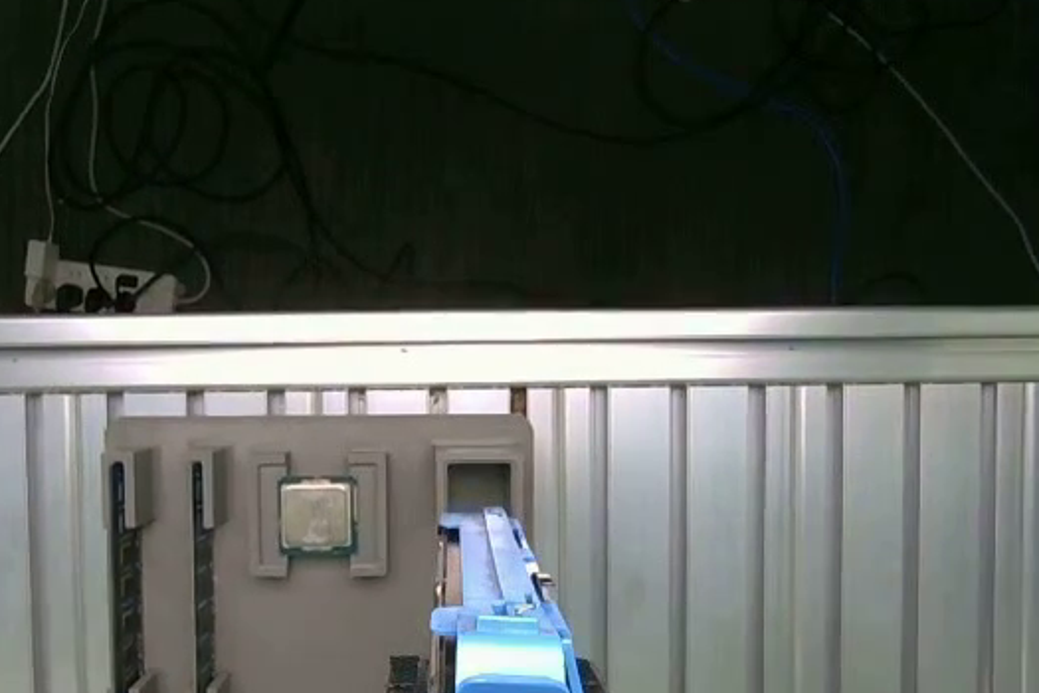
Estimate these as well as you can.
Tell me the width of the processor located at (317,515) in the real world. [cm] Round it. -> Approx. 4 cm.
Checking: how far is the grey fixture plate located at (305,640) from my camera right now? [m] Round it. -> Approx. 0.38 m.
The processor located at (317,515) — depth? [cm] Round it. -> Approx. 37 cm.
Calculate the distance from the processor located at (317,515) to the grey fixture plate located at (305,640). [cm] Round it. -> Approx. 7 cm.
